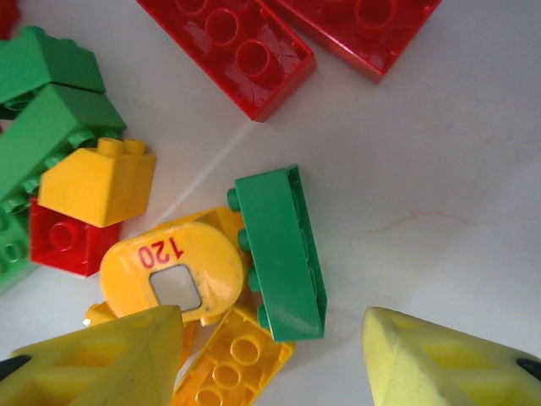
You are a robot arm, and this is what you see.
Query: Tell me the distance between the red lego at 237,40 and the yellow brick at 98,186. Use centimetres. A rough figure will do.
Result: 8 centimetres
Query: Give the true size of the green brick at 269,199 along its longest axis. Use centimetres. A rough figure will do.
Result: 6 centimetres
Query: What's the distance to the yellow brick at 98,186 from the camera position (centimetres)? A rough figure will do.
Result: 13 centimetres
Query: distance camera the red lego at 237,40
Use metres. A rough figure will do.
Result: 0.12 metres
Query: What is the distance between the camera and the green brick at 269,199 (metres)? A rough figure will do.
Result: 0.12 metres
